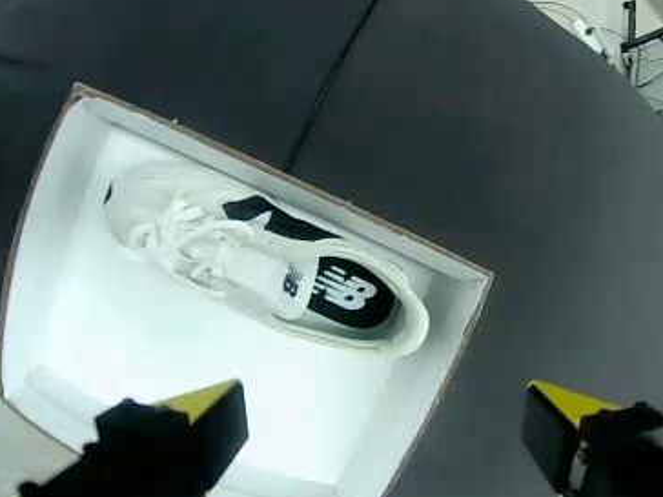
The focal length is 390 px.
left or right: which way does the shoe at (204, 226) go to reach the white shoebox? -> Left
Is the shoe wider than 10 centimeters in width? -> No
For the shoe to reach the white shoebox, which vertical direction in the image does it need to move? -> Down
